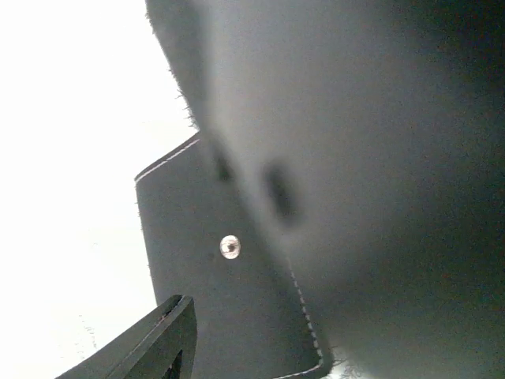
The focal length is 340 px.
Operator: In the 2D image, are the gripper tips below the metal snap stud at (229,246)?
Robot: yes
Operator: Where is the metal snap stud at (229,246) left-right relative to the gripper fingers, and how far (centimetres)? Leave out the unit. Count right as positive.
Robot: -2.5
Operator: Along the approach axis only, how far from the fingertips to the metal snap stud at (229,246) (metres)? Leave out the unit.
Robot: 0.043
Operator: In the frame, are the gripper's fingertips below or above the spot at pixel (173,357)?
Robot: above
